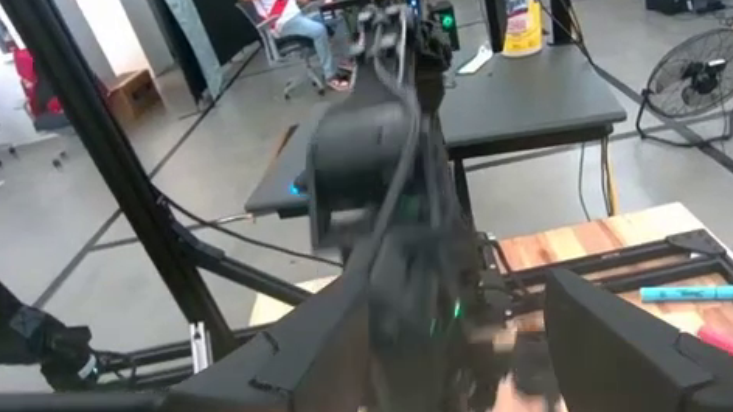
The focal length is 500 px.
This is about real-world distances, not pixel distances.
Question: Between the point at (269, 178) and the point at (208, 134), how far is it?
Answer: 3.72m

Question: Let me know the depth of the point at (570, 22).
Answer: 1.23m

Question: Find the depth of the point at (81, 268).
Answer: 3.04m

